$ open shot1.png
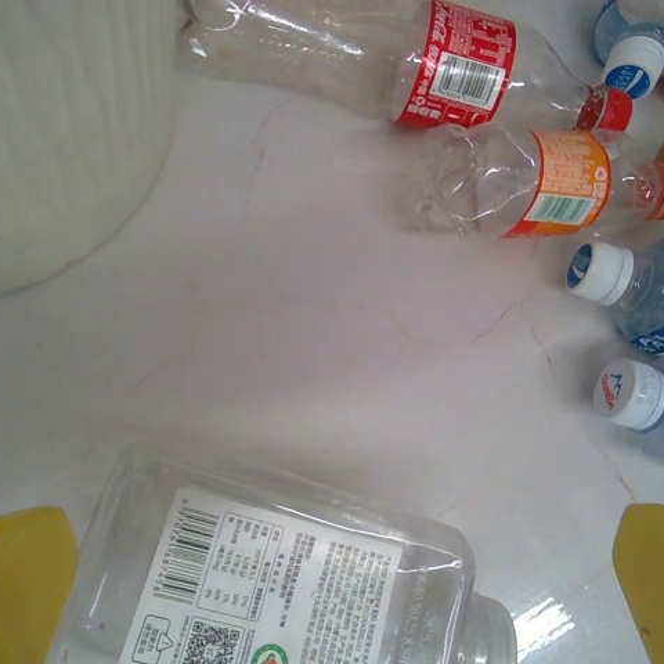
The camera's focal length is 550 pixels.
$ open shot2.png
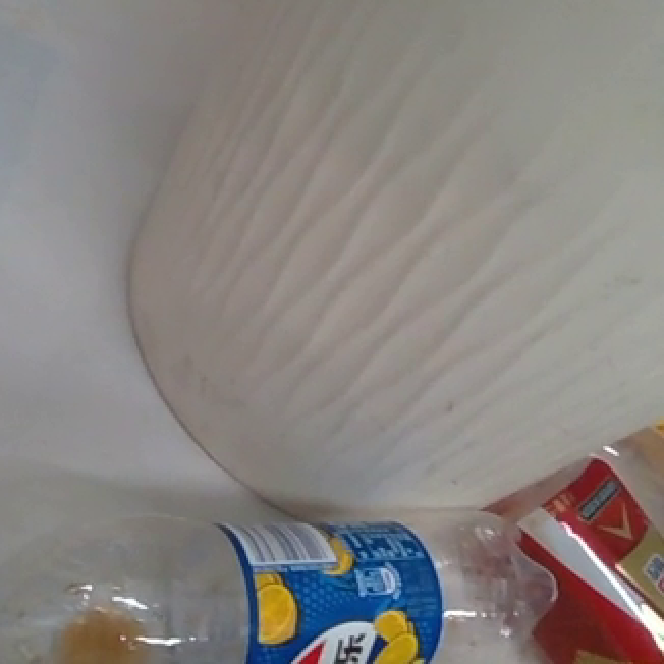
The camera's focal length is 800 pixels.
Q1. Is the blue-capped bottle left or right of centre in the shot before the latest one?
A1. right

